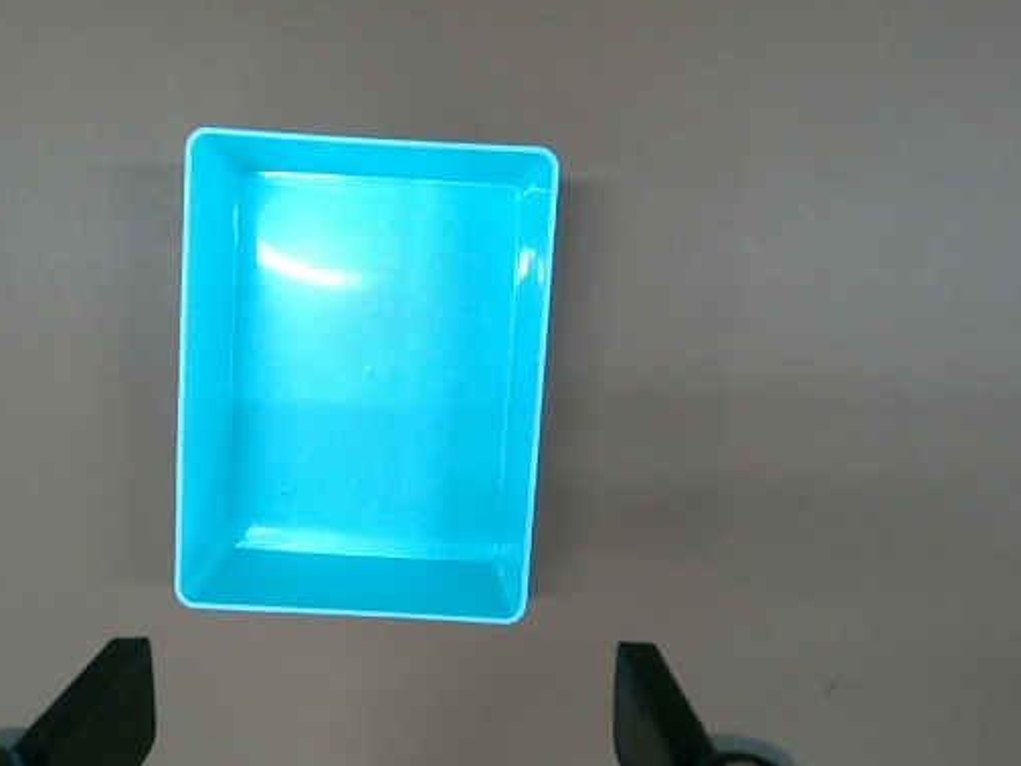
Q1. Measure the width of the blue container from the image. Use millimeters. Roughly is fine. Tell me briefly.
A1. The real width of the blue container is roughly 246 mm.

